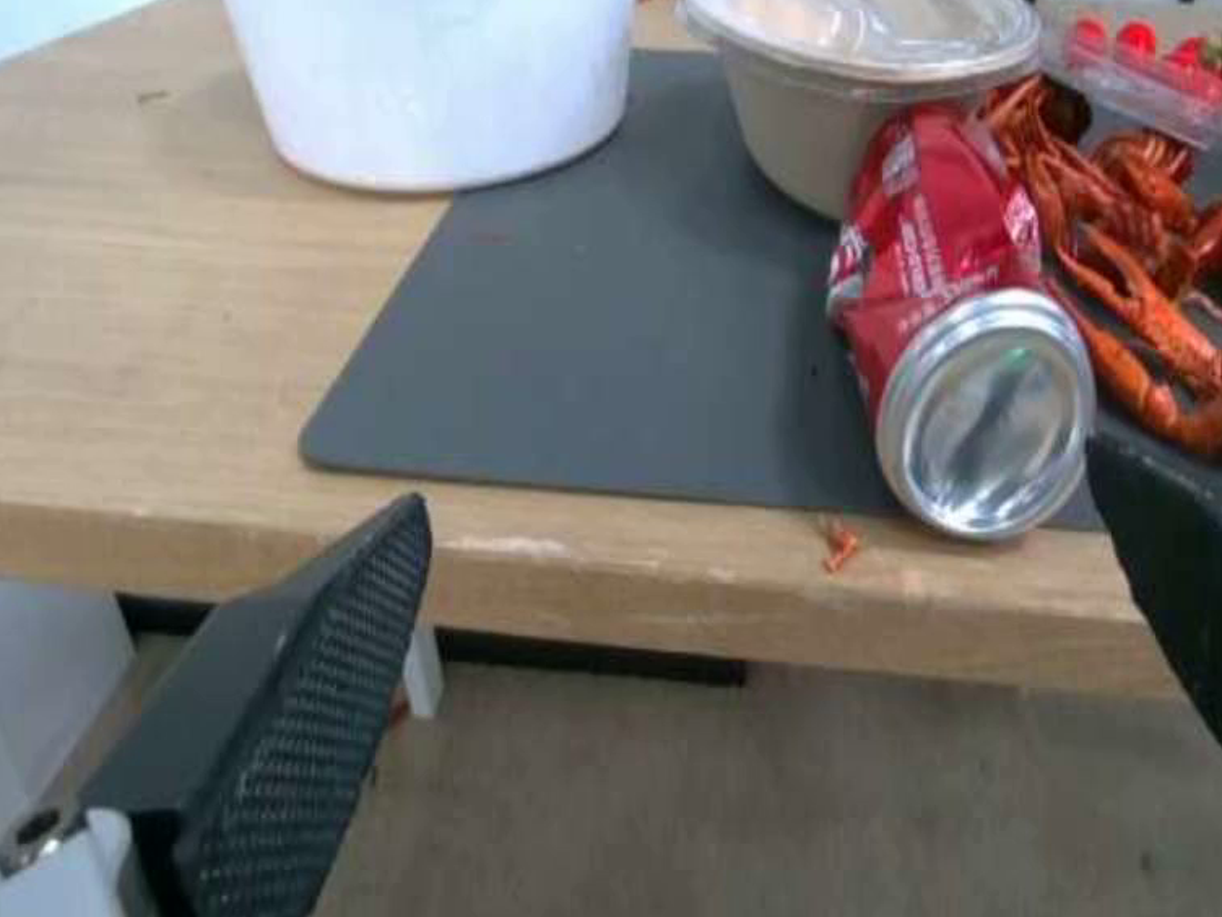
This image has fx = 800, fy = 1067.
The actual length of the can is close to 12.9 centimetres.
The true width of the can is 5.0 centimetres.
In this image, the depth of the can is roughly 18.8 centimetres.
